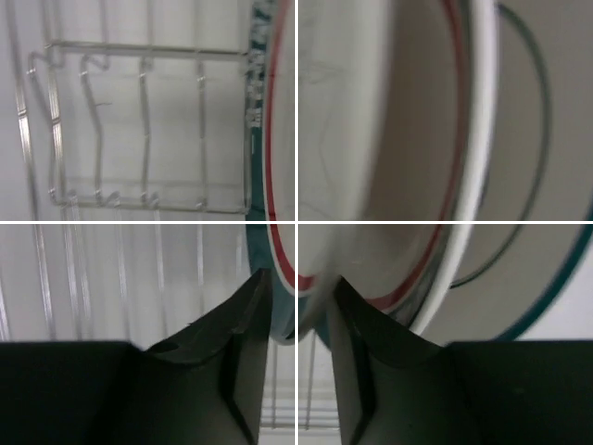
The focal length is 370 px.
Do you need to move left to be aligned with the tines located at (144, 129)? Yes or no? yes
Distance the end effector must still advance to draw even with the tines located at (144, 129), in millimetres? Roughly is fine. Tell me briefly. 157mm more.
